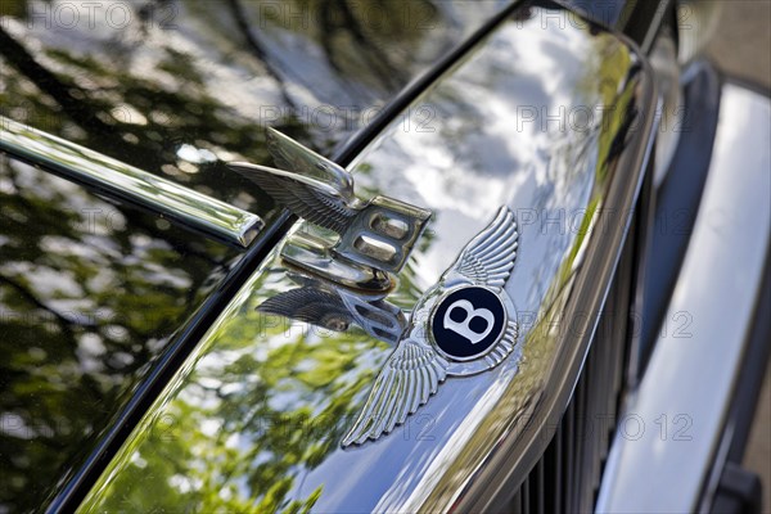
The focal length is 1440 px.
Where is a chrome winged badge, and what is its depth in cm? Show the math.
Position in the image: (449, 330)
Opposite edges: (359, 443), (518, 235)
Span in the image = √((518 − 359)² + (443 − 235)²) = 262 px
Physical span ≈ 10.4 cm
Depth = focal length × physical span / span in the image = 1440 × 10.4 / 262 = 57.2 cm
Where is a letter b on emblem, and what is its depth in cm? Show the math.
Position in the image: (468, 320)
Opposite edges: (445, 312), (491, 329)
Span in the image = √((491 − 445)² + (329 − 312)²) = 49 px
Physical span ≈ 1.9 cm
Depth = focal length × physical span / span in the image = 1440 × 1.9 / 49 = 55.8 cm
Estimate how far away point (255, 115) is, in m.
0.634
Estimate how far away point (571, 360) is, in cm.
59.7
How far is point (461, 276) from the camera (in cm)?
58.7
